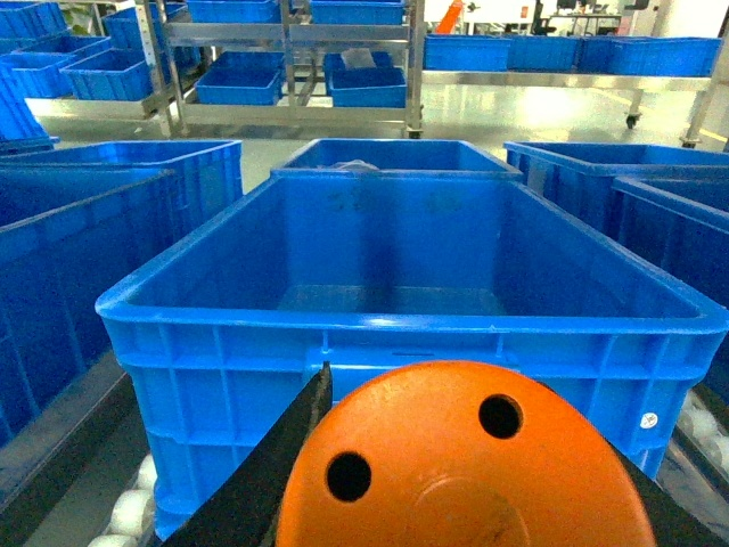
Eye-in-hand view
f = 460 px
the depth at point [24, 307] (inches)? About 14.4 inches.
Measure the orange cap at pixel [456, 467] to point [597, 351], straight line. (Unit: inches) About 7.3 inches.
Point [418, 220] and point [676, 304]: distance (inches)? About 15.6 inches.
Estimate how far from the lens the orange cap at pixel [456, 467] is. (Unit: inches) About 2.4 inches.
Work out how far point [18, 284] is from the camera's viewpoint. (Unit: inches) About 14.2 inches.
